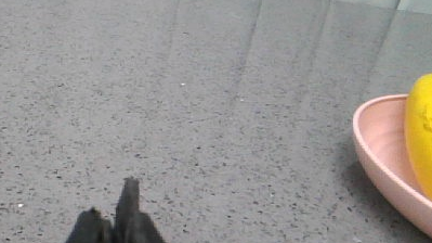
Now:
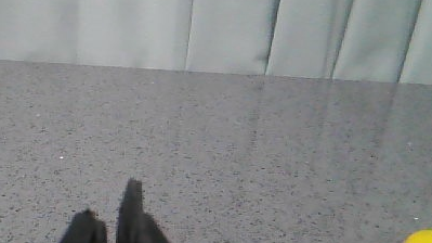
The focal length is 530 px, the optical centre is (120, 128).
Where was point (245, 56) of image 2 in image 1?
out of view
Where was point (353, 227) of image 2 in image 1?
[355, 92]
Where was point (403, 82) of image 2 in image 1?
[401, 9]
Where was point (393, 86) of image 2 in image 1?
[391, 12]
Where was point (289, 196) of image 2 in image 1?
[290, 66]
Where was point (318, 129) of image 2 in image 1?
[319, 28]
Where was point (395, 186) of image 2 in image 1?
[396, 71]
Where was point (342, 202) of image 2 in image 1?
[344, 75]
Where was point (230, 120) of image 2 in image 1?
[229, 13]
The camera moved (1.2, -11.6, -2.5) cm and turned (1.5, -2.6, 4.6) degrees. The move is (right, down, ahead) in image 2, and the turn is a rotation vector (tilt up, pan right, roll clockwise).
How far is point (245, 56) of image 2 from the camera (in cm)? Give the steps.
In image 1: out of view, so can't triangulate
Estimated depth: about 76.3 cm
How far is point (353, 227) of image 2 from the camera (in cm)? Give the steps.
In image 1: (355, 92)
Lens distortion: small
Corrected for the turn = (355, 92) rotated by (-1.5, 2.6, -4.6) degrees = (381, 85)
Shift in y = 85 - 227 = -142 px
Pixels from centre = 85 - 128 = -43 px
Depth = (focal length * move down - pixels from centre * move ahead) / shift = (530 * (-11.6) - (-43) * (-2.5)) / (-142) = (-6148 - 107.5) / (-142) = -6255.5 / (-142) = 44.1 cm
